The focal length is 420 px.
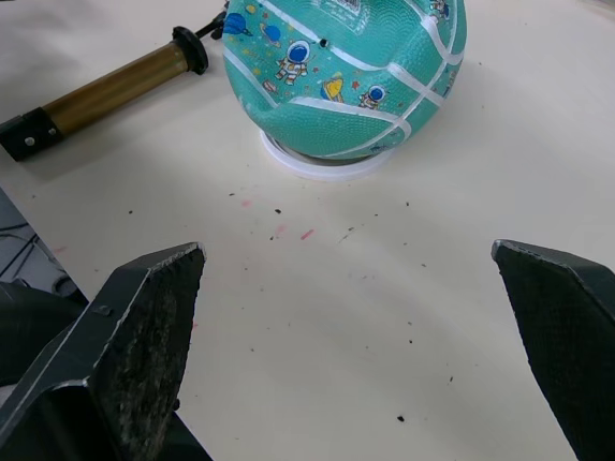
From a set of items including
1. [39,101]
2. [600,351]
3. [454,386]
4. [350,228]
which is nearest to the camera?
[600,351]

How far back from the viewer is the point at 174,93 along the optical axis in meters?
0.38

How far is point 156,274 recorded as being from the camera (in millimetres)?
76

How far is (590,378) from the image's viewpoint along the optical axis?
6.8cm

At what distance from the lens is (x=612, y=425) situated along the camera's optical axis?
0.210 feet

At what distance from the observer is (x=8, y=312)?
16.39 inches

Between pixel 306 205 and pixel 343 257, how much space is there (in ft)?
0.17

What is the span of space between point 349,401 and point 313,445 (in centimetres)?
2.9

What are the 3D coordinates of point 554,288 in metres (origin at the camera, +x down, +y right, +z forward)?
(0.011, 0.047, 0.078)

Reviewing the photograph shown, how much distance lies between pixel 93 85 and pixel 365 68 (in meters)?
0.24

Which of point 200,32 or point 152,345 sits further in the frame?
point 200,32

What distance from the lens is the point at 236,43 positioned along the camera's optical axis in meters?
0.31

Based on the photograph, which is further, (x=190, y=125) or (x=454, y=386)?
(x=190, y=125)

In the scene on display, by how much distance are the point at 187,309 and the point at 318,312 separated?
17.6 centimetres

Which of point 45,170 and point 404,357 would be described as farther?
point 45,170

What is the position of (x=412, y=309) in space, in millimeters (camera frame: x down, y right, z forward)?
(49, 65, 257)

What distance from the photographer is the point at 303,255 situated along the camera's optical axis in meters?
0.28

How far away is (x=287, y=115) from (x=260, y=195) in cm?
7.5

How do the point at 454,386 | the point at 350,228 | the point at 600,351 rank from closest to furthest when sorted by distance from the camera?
the point at 600,351 < the point at 454,386 < the point at 350,228

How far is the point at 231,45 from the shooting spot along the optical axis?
1.007 ft

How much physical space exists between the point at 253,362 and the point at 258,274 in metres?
0.06

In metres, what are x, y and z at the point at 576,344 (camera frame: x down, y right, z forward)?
(0.020, 0.047, 0.072)

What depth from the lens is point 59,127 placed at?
0.34 m
